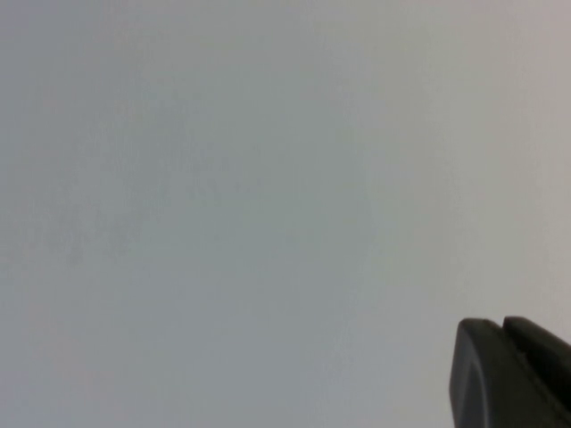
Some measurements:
### If I'm looking through this camera, how far away is point (189, 237) in centimeters? Digits only.
36.8

### Estimate the distance between the camera and point (252, 241). [centimeters] Digits only.
36.6

### How far away does point (237, 255) sit from the point where this was shot in centimeters? Digits only.
36.8

### From where this photo was taken, how far away is point (349, 285) in centimeters? Digits only.
36.7

### For this image, determine the depth of point (335, 265). [centimeters] Digits only.
36.6

### How far does point (171, 235) lie from the point of view of this shot in centimeters? Digits only.
36.9

### Depth estimate for point (323, 235), please. [centimeters] Digits only.
36.4

